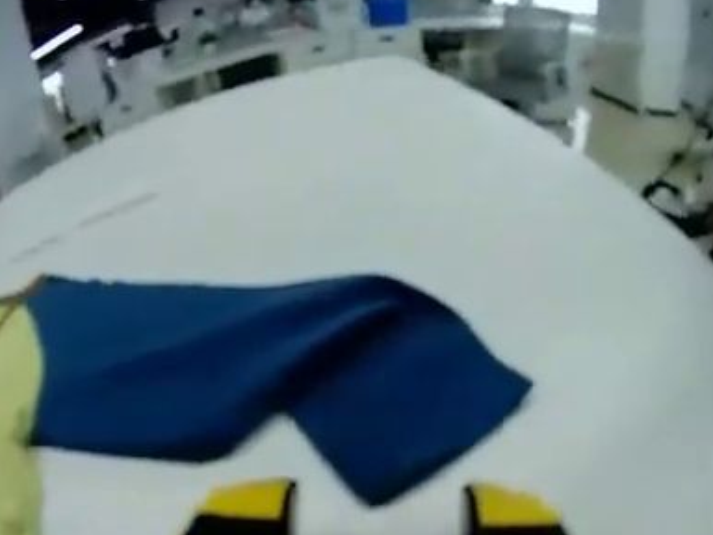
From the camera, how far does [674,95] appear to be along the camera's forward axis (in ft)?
8.80

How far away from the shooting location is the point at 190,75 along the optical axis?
203.1 cm

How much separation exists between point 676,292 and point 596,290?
60 mm

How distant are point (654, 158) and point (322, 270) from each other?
2.81 meters

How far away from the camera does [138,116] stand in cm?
189.0

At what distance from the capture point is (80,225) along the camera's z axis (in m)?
0.41

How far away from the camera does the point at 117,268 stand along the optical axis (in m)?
0.30

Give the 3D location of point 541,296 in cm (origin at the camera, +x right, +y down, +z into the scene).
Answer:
(10.3, 1.5, 20.0)

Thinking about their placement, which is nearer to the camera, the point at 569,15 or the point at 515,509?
the point at 515,509

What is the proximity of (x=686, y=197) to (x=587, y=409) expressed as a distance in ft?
4.90

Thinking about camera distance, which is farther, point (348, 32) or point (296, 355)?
point (348, 32)

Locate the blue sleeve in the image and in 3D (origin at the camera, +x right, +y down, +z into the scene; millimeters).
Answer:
(281, 370), at (-37, 50, 183)

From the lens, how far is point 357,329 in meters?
0.19

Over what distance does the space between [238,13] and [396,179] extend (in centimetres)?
578.0

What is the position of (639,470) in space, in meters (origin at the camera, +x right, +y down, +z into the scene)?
(0.116, 0.081, 0.112)

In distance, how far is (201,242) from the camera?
0.30 meters

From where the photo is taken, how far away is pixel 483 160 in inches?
13.52

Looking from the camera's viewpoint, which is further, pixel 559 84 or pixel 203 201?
pixel 559 84
